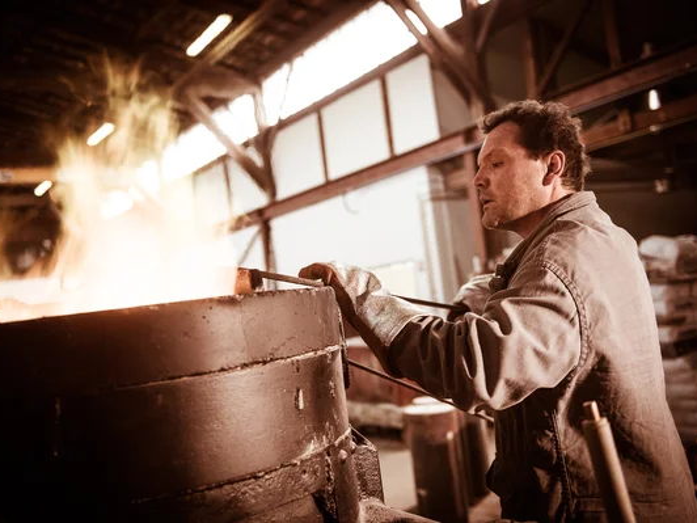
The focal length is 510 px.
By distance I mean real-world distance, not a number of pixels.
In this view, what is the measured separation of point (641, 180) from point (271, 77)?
7.99 metres

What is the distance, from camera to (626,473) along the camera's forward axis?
1928mm

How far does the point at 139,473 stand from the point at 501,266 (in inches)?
66.3

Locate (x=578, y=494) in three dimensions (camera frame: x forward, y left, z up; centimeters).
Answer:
(191, -85, -86)

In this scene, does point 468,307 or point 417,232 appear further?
point 417,232

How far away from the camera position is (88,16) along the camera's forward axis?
10.5 meters

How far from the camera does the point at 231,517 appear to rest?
172 cm

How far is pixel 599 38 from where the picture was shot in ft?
29.2

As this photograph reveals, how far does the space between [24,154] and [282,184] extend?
348 inches

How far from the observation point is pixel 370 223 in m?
9.96

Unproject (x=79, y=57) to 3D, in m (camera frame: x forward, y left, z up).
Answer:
(11.67, 6.25, 4.74)

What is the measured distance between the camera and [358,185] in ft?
31.2

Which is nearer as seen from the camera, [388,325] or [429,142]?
[388,325]

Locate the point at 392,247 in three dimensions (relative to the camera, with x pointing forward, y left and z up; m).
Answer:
(9.67, -0.83, 0.27)

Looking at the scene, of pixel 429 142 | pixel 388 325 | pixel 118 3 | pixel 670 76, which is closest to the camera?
pixel 388 325

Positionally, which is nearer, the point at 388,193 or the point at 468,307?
the point at 468,307

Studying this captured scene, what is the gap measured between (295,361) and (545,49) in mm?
7264

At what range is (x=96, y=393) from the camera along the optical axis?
159 cm

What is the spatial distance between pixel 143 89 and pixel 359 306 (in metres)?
10.5

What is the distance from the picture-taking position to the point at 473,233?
8.64 meters

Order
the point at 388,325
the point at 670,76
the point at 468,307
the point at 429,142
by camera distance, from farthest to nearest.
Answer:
1. the point at 429,142
2. the point at 670,76
3. the point at 468,307
4. the point at 388,325

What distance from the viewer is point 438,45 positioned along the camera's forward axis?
7.42 metres

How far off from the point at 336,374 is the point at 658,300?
16.1 feet
